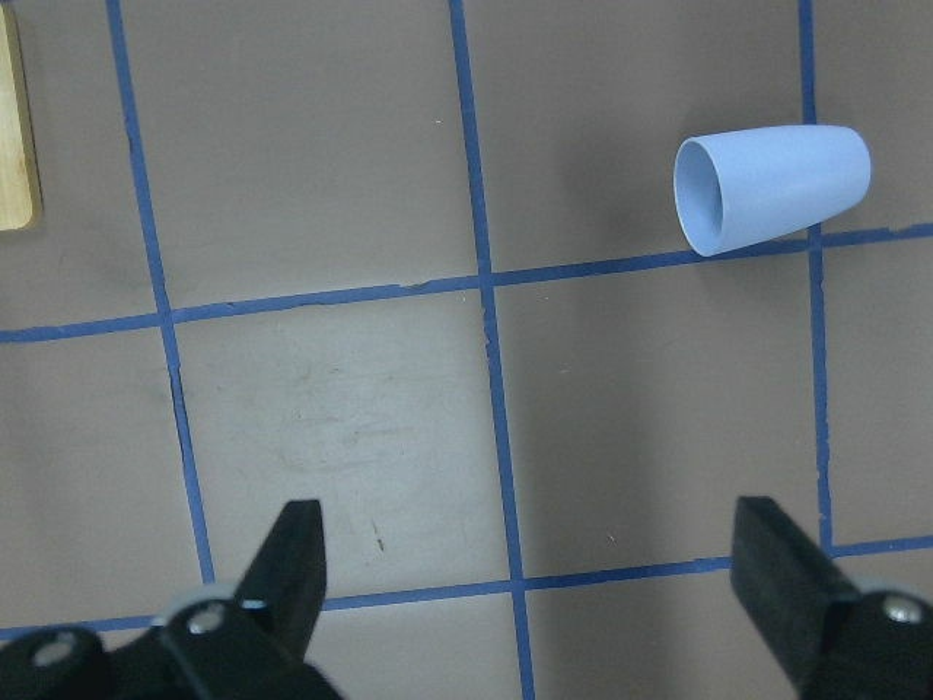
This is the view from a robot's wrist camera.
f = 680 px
Need to align with the cup: what's my horizontal and vertical correction?
Options: 15.0 centimetres to the right / 8.2 centimetres down | 15.0 centimetres to the left / 8.2 centimetres up | 15.0 centimetres to the right / 8.2 centimetres up | 15.0 centimetres to the left / 8.2 centimetres down
15.0 centimetres to the right / 8.2 centimetres up
